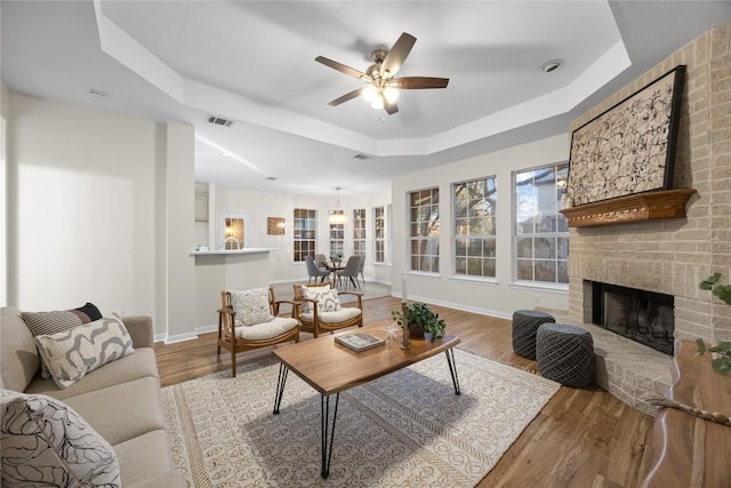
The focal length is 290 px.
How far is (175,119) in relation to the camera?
3.44 metres

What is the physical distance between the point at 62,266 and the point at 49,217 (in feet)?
1.72

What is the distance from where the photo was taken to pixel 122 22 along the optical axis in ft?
7.34

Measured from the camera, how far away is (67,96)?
2.93m

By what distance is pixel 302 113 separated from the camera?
3.82 m

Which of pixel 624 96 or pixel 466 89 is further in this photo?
pixel 466 89

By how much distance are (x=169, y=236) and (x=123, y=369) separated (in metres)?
2.09

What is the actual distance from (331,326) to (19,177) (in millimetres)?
3431

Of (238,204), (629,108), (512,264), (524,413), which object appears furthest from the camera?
(238,204)

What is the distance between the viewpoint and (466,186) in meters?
5.27

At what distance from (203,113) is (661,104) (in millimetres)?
4262

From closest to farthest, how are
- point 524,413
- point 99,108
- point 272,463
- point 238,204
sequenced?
point 272,463
point 524,413
point 99,108
point 238,204

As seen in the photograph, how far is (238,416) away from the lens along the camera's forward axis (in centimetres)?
208

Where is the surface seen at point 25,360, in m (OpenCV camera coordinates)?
(-1.86, 0.64, 1.59)

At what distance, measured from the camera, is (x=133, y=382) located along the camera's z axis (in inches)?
67.5

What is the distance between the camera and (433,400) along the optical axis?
2279mm

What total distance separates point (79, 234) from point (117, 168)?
2.74ft

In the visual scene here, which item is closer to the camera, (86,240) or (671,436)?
(671,436)

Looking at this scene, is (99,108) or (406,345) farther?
(99,108)

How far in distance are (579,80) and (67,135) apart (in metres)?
5.43

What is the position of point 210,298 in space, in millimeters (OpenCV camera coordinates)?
(-2099, 743, 3943)

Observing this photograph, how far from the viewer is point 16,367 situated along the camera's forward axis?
1.52 metres

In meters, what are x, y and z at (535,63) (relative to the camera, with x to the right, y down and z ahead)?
(1.64, -1.74, 2.80)
